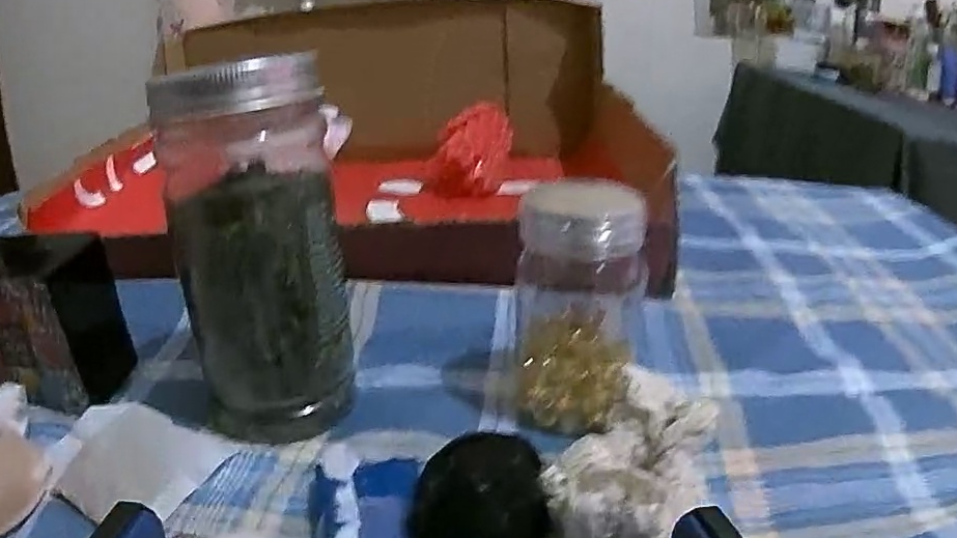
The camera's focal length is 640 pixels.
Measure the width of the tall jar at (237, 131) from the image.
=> Looks like 54 millimeters.
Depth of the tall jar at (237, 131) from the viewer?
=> Estimated at 170 millimeters.
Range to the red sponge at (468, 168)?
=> That's 428 millimeters.
